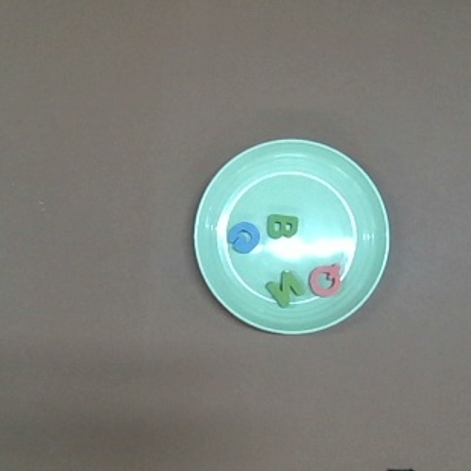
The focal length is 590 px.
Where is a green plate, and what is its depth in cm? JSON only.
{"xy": [293, 225], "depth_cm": 61.5}
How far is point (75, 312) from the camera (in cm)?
61.2
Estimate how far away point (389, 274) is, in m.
0.62
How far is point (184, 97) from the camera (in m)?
0.62
